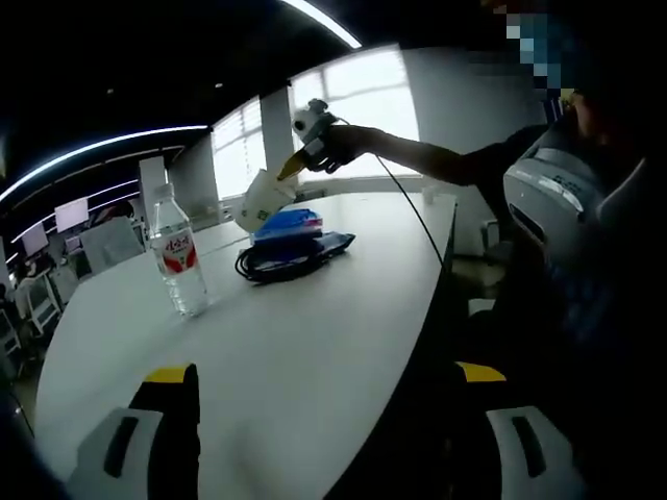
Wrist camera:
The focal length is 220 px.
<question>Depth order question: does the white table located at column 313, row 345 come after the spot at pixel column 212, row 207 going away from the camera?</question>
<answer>no</answer>
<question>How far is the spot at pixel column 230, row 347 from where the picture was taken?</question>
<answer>Somewhere near 196mm.</answer>
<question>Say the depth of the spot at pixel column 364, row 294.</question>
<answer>Depth: 275mm.</answer>
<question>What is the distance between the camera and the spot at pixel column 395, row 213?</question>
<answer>Estimated at 806mm.</answer>
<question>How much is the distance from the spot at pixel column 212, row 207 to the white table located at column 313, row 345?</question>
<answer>Looks like 3123mm.</answer>
